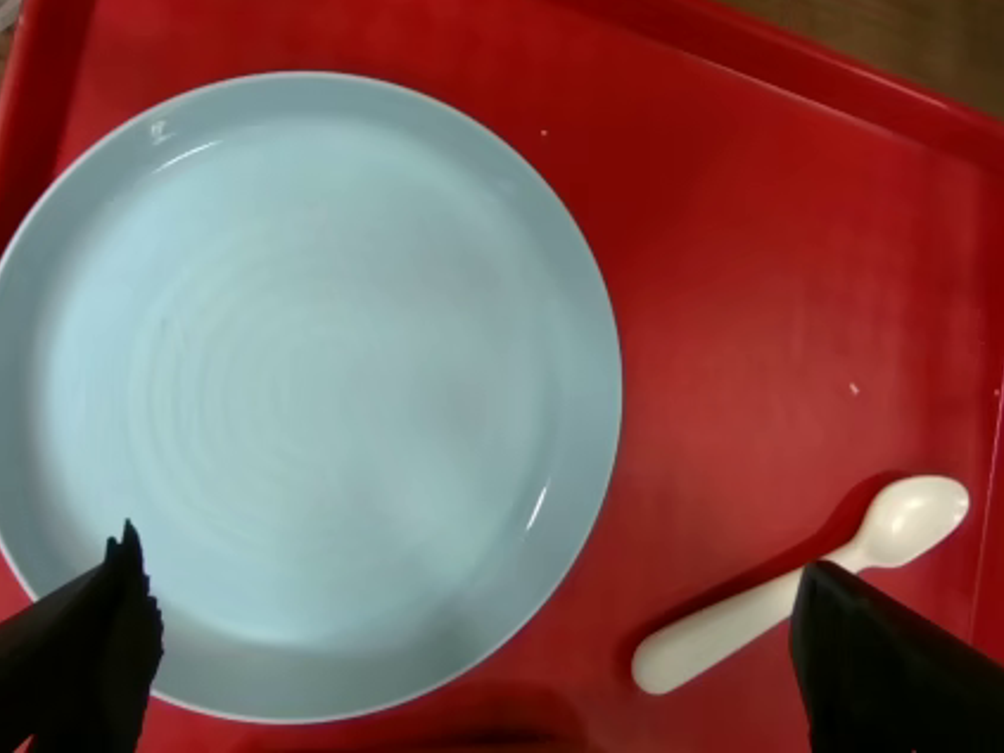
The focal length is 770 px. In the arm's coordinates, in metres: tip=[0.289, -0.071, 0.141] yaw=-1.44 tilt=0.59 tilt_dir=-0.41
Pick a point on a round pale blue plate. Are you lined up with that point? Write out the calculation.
Round pale blue plate: pixel (297, 383)
Going straight down, the gripper lands at: (312, 456)
Error right in the picture ≈ -0.005 m
Error up in the picture ≈ 0.023 m
Picture right, in the arm's axes = (cos(yaw), sin(yaw)) = (cos(-1.44), sin(-1.44)) = (0.130, -0.991)
Picture up, in the arm's axes = (-sin(yaw), cos(yaw)) = (0.991, 0.130)
Move = error right * picture right + error up * picture up = -0.005 * (0.130, -0.991) + 0.023 * (0.991, 0.130) = (0.022, 0.008) m
Goal = tip + move = (0.289, -0.071) + (0.022, 0.008) = (0.311, -0.063) m
Distance to move = sqrt(0.022^2 + 0.008^2) = 0.023 m
Lined up (within 0.02 m)? 0.023 >= 0.02, so no
